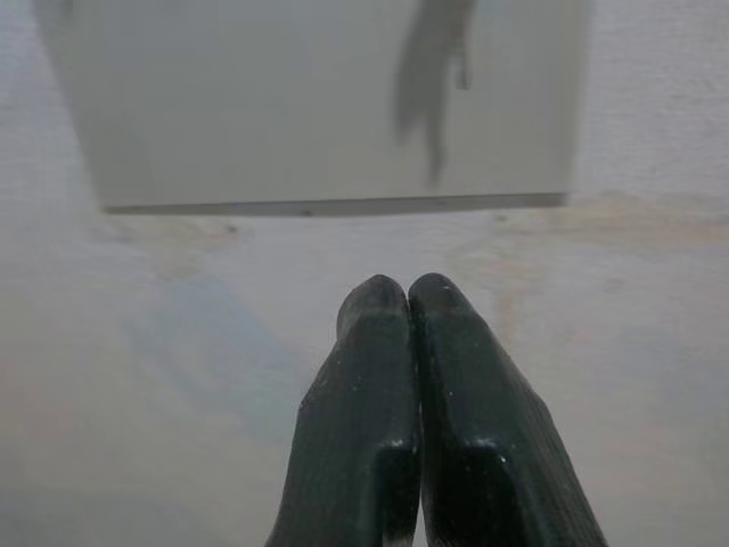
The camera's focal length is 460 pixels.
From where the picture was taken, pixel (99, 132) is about 0.316 m away.
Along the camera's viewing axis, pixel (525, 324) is 0.324 m out.
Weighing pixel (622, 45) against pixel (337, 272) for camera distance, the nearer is pixel (622, 45).
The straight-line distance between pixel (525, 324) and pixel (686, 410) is 0.139 m.
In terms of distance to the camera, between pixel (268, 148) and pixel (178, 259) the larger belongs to pixel (178, 259).
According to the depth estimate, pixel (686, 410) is 0.337 m from the camera.
